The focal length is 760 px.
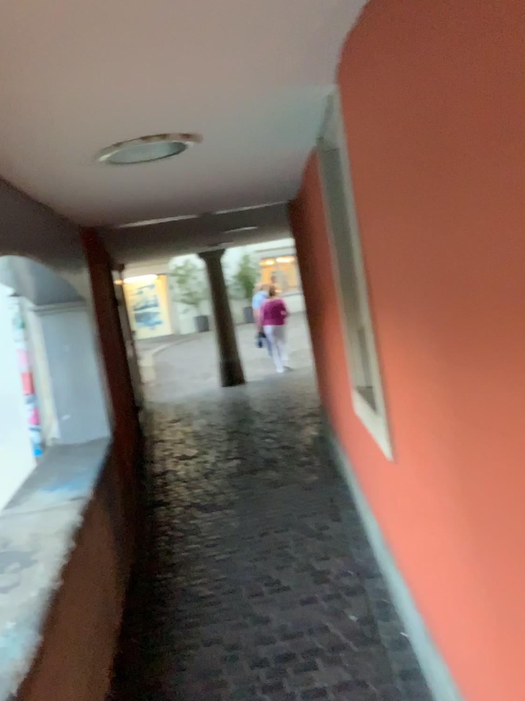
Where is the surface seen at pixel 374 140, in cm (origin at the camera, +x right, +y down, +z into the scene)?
(25, -47, 172)

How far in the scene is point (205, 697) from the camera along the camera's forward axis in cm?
263

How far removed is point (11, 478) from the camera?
3532 mm

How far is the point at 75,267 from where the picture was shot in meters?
4.37

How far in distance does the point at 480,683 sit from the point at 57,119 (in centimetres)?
178

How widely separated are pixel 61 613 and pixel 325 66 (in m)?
1.77

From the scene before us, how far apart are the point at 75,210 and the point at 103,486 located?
1470 millimetres

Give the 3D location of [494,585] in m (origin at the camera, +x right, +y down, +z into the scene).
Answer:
(0.45, 0.45, 1.48)

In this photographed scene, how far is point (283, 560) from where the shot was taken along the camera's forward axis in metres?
3.81

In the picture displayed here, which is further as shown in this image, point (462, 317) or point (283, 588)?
point (283, 588)

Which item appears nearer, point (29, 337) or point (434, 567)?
point (434, 567)

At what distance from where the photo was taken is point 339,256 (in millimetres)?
3065

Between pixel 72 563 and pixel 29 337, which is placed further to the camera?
pixel 29 337

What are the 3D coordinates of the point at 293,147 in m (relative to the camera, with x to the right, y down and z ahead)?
(0.14, -0.90, 3.35)

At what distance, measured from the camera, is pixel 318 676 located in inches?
104

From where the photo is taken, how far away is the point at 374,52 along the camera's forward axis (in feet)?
5.19

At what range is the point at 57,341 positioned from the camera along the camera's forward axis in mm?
4535

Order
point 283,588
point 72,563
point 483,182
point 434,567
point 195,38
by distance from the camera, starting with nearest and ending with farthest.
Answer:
point 483,182, point 195,38, point 434,567, point 72,563, point 283,588

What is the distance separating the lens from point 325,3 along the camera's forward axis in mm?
1594

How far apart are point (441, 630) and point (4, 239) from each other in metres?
2.04

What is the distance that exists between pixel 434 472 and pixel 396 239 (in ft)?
1.81

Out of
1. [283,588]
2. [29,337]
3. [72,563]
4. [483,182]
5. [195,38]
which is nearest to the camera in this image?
[483,182]

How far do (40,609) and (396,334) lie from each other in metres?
1.26
